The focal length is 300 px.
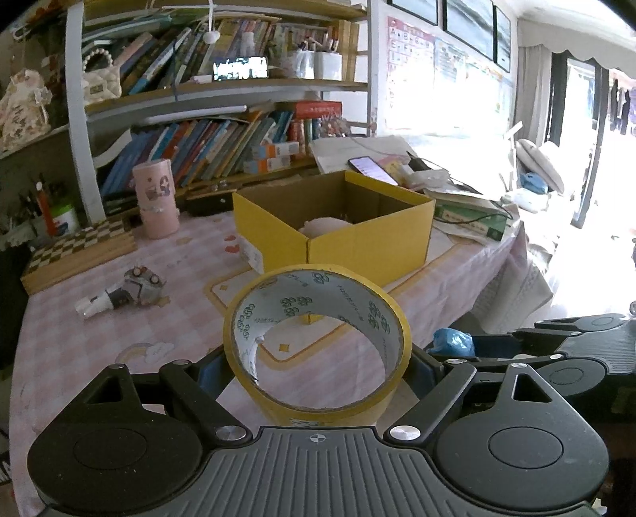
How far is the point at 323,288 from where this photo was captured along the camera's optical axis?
6.01 inches

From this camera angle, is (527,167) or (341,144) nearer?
(341,144)

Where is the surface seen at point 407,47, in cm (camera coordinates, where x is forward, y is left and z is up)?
(129.1, -50.6, 130.7)

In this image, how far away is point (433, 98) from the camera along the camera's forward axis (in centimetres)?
161.1

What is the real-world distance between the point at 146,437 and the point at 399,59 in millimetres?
1823

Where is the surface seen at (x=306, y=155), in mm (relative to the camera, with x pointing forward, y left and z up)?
(960, 45, 403)

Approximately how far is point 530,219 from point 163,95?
2072mm

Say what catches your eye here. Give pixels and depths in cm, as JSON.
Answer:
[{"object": "blue packet", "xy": [453, 342], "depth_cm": 19.6}, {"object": "yellow cardboard box", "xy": [369, 242], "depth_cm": 36.3}, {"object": "bookshelf", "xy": [206, 147], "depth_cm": 76.3}, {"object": "pink cylindrical cup", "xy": [155, 199], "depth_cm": 53.8}, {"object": "chessboard", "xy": [79, 250], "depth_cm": 45.3}, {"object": "small toy car", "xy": [134, 288], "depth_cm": 36.4}]

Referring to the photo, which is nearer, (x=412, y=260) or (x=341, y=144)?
(x=412, y=260)

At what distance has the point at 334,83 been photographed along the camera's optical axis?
831mm

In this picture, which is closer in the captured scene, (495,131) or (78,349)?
(78,349)

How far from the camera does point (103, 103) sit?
1.539 feet

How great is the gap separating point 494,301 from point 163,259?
99.6 centimetres

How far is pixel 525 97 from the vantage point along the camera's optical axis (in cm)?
250.3

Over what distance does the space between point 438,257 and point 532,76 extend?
3801 millimetres

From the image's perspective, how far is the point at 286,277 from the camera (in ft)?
0.485

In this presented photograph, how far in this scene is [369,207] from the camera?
54.1cm

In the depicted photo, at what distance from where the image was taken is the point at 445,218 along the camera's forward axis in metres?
0.635
